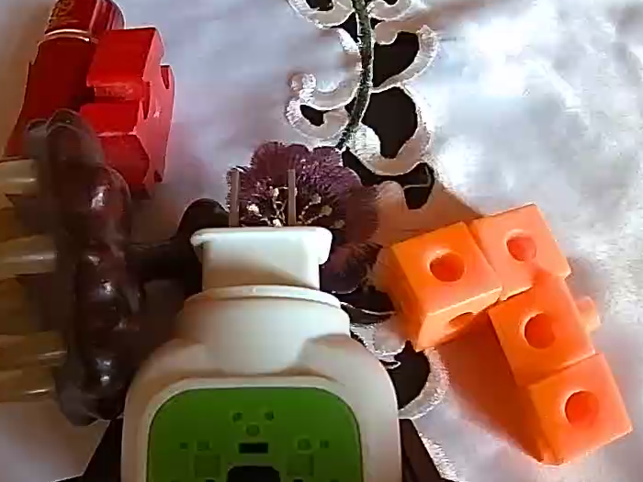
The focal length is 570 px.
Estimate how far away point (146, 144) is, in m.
0.138
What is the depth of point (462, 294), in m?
0.117
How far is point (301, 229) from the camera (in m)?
0.104
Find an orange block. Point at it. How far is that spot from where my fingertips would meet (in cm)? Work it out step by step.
Where the fingertips would meet: pixel (264, 436), depth ~ 12.9 cm
Orange block: pixel (443, 284), depth ~ 11.9 cm
Ahead = object depth - fingertip depth = 11.9 - 12.9 = -1.0 cm
Right of the fingertips ~ 3.9 cm
Down from the fingertips ~ -3.6 cm
Distance = sqrt(ahead**2 + right**2 + down**2) = sqrt((-1.0)**2 + 3.9**2 + (-3.6)**2) = 5.4 cm
